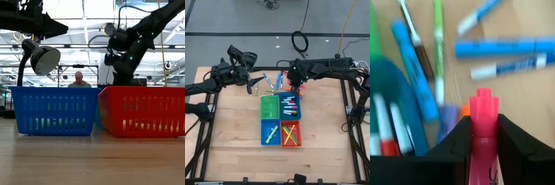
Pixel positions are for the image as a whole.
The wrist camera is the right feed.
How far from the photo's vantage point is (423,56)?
195 mm

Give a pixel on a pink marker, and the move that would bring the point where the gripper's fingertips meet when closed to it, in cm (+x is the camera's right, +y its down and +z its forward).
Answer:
(483, 110), offset (0.0, -0.9, -1.6)

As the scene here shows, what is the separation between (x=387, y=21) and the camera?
0.679 feet

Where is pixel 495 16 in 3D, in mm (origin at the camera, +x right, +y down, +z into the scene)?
(41, -95, 206)

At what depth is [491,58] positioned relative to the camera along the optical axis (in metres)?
0.195

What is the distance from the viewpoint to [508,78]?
0.627 ft

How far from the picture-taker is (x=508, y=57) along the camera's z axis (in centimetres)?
19.5

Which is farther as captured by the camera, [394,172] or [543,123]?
[543,123]

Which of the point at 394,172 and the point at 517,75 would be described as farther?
the point at 517,75

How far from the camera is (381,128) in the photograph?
17.2 cm

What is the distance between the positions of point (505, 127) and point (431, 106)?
11.1cm

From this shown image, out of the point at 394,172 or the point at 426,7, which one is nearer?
the point at 394,172

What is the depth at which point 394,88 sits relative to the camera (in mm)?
188

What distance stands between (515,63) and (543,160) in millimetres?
160

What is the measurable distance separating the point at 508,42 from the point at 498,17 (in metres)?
0.041

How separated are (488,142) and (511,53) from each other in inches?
5.19

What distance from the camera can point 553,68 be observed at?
0.193 m

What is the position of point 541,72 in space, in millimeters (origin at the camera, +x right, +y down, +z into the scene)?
(92, -23, 192)
